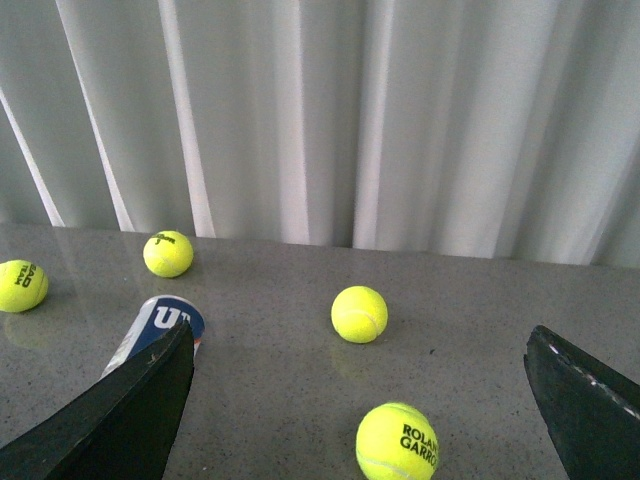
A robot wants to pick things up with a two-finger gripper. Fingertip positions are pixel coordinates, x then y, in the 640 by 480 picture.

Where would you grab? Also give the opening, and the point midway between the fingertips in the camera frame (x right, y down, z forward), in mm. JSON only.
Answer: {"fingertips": [[139, 261], [197, 248]], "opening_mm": 82, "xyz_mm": [-223, 15, 587]}

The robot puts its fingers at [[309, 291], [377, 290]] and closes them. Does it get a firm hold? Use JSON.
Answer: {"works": false, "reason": "misses"}

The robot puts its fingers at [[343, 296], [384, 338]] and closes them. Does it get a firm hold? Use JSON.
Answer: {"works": true}

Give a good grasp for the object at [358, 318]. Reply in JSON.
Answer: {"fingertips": [[327, 312], [391, 321]]}

